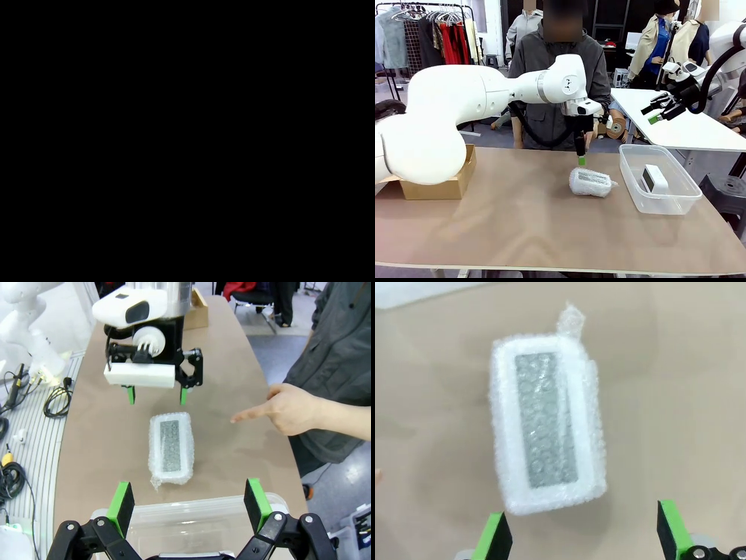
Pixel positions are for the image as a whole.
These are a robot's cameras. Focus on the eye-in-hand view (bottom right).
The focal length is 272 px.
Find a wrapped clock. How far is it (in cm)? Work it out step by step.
Pixel: (548, 428)
Edges: (537, 335), (555, 508)
Span in pixels = √((555 − 537)² + (508 − 335)²) = 174 px
Real span ≈ 14.4 cm
Distance from the camera = focal length × real span / span in pixels = 272 × 14.4 / 174 = 22.5 cm
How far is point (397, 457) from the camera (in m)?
0.258
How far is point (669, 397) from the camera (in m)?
0.289
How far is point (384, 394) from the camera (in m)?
0.245
